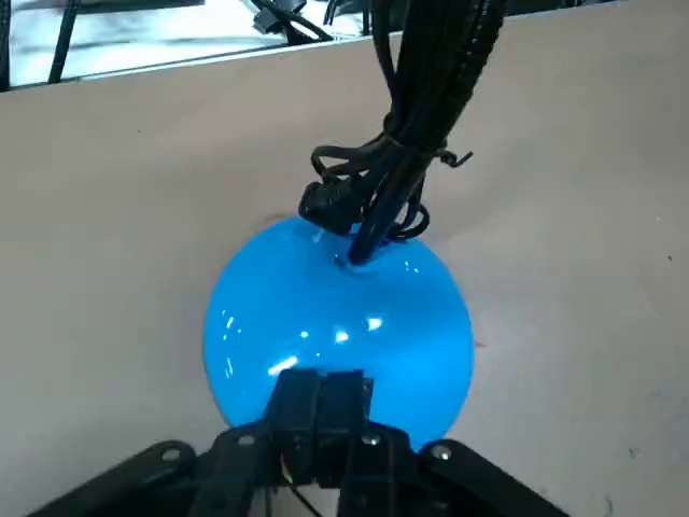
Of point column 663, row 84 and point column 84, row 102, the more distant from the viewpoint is point column 663, row 84.
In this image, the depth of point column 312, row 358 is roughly 21 cm.
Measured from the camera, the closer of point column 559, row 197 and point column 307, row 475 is point column 307, row 475.
